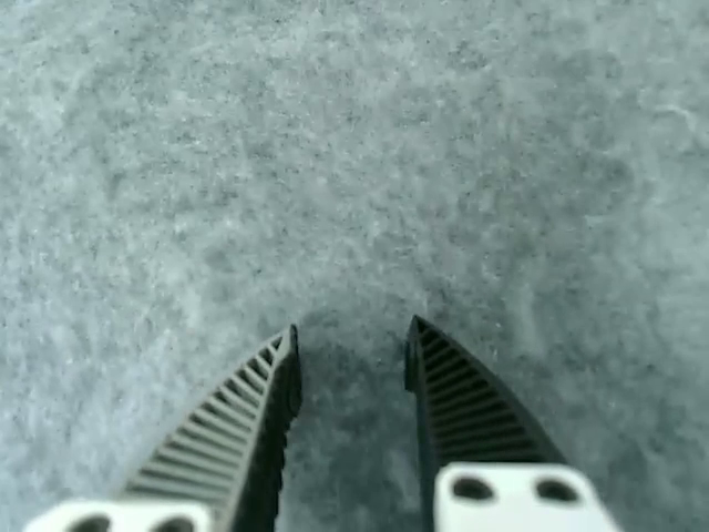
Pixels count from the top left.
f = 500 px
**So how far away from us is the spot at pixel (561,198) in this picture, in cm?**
14.9 cm

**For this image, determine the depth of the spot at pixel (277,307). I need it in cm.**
14.9 cm

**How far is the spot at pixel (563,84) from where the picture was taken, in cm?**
15.8 cm

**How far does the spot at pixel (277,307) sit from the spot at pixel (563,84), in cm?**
11.3 cm

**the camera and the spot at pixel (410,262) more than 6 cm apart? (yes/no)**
Yes

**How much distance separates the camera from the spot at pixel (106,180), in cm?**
16.7 cm

